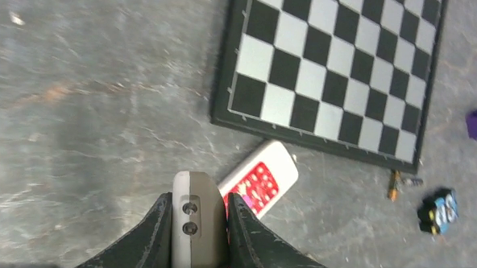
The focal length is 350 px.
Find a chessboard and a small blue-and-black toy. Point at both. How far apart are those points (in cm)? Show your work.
Chessboard: at (342, 53), depth ≈ 37.2 cm
Small blue-and-black toy: at (439, 211), depth ≈ 49.3 cm
Difference across the image ≈ 26.5 cm
Depth difference = 49.3 − 37.2 = 12.1 cm
Distance = √(difference across the image² + depth difference²) = √(26.5² + 12.1²) = 29.1 cm
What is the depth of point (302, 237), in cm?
39.6
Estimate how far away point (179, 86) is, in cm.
31.0
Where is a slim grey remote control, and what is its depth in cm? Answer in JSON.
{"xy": [197, 222], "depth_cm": 12.3}
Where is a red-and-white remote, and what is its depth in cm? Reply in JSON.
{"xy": [262, 182], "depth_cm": 34.0}
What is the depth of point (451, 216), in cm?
51.0
